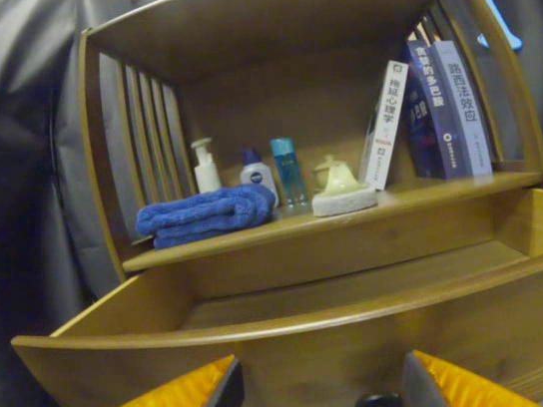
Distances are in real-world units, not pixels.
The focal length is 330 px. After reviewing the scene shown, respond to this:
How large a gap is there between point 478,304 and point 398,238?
0.333 meters

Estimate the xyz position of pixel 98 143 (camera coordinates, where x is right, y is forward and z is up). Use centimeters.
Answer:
(-23.1, 38.5, 9.6)

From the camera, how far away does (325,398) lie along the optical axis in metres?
0.135

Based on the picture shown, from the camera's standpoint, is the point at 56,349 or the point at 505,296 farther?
the point at 56,349

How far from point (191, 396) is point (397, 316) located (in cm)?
9.6

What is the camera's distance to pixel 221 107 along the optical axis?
70.2cm

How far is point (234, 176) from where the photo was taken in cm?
71.0

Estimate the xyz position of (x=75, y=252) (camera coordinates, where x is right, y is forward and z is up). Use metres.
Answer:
(-0.528, 0.750, -0.131)

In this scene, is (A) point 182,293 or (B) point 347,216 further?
(A) point 182,293

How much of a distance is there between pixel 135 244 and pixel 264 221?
0.600 ft

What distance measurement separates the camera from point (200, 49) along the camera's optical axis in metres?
0.543

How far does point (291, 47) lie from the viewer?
61.7 cm

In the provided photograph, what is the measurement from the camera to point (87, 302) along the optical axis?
0.730 metres

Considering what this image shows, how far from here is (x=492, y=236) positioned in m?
0.416

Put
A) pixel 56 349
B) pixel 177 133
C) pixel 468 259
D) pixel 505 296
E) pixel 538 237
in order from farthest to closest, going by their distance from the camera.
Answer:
pixel 177 133
pixel 468 259
pixel 538 237
pixel 56 349
pixel 505 296

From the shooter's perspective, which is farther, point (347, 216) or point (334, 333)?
point (347, 216)

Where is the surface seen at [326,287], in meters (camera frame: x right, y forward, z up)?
(0.074, 0.431, -0.132)

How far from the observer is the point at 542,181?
29.6 cm

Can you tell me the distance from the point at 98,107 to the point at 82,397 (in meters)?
0.400

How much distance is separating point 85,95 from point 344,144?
20.13 inches

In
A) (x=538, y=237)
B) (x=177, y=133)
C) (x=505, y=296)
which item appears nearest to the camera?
(x=505, y=296)

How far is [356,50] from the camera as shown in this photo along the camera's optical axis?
655mm

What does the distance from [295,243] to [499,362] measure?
35.6cm
